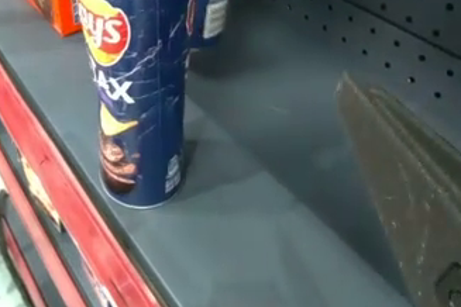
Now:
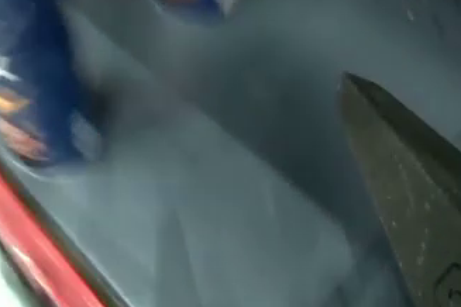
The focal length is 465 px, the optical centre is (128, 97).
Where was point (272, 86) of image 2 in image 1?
[336, 152]
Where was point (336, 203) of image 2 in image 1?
[391, 260]
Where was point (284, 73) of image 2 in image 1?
[347, 143]
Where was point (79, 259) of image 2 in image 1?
[149, 278]
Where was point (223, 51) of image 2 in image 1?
[292, 118]
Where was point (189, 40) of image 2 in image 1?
[262, 106]
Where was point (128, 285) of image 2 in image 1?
[192, 305]
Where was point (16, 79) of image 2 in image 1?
[130, 102]
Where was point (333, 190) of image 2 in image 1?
[389, 248]
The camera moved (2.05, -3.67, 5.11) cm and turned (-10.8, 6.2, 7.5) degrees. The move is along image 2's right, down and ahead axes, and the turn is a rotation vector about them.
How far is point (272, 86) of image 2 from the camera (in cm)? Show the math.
Same point in image 1: (336, 152)
Lens distortion: small
With the camera's turn undone = (336, 152) rotated by (10.8, -6.2, -7.5) degrees = (278, 40)
Shift in y = 40 - 86 = -46 px
Pixels from centre = 40 - 97 = -57 px
Depth = (focal length * move down - pixels from centre * move ahead) / shift = (465 * (-3.67) - (-57) * 5.11) / (-46) = (-1706.55 - (-291.27)) / (-46) = -1415.28 / (-46) = 30.8 cm
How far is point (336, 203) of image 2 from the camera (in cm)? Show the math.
Same point in image 1: (391, 260)
Lens distortion: small
With the camera's turn undone = (391, 260) rotated by (10.8, -6.2, -7.5) degrees = (331, 132)
Shift in y = 132 - 203 = -71 px
Pixels from centre = 132 - 97 = 35 px
Depth = (focal length * move down - pixels from centre * move ahead) / shift = (465 * (-3.67) - 35 * 5.11) / (-71) = (-1706.55 - 178.85) / (-71) = -1885.4 / (-71) = 26.6 cm
